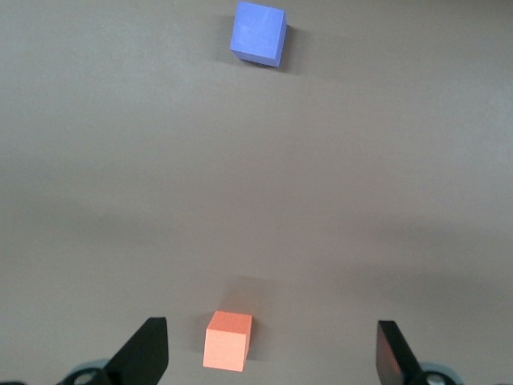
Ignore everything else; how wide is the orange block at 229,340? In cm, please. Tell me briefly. Probably around 6.4cm.
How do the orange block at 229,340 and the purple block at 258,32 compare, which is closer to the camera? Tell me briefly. The purple block, I think.
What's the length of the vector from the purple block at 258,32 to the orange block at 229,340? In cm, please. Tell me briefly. The distance is about 43.0cm.
